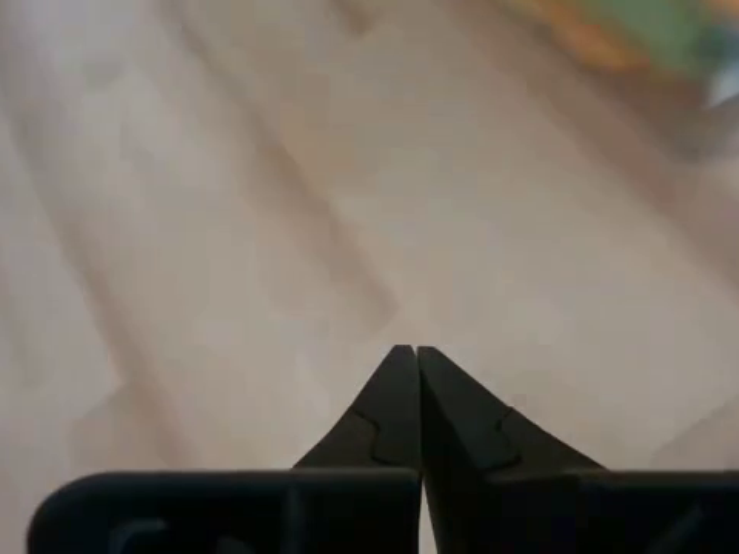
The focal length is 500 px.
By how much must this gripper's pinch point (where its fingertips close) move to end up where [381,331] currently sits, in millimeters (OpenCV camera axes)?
(-6, 6, 123)

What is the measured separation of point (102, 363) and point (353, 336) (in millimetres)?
144

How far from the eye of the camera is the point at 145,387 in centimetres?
26.1

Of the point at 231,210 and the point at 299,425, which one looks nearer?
the point at 299,425

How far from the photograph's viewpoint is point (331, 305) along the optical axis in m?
0.243

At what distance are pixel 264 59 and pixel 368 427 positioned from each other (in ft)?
0.908

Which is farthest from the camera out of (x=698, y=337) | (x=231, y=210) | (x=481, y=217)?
(x=231, y=210)

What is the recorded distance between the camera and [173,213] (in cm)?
28.4

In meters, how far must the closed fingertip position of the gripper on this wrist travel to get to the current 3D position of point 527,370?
0.117

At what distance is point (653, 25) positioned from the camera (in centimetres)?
23.2

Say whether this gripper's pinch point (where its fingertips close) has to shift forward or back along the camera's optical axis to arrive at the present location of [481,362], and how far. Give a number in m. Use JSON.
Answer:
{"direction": "forward", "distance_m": 0.108}

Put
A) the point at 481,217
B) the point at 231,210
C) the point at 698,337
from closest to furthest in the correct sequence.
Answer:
the point at 698,337
the point at 481,217
the point at 231,210

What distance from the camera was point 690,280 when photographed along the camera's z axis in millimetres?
201

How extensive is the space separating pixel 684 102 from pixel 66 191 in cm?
34.4

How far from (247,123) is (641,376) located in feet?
0.776

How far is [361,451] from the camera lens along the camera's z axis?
2.44 inches

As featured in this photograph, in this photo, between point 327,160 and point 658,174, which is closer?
point 658,174

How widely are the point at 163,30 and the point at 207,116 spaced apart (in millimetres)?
81

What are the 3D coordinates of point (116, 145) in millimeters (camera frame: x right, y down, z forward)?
(-158, -82, 311)

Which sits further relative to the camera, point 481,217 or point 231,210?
point 231,210

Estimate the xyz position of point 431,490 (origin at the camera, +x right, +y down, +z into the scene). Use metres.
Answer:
(0.011, 0.038, 0.087)

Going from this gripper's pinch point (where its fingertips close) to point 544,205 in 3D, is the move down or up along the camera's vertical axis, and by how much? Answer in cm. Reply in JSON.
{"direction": "up", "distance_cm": 5.2}

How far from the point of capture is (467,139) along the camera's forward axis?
0.244 metres

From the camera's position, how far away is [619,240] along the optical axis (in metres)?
0.213

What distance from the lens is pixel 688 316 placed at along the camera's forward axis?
0.198m

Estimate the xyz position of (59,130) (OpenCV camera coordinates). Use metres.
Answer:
(-0.204, -0.097, 0.329)

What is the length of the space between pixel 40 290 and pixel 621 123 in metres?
0.330
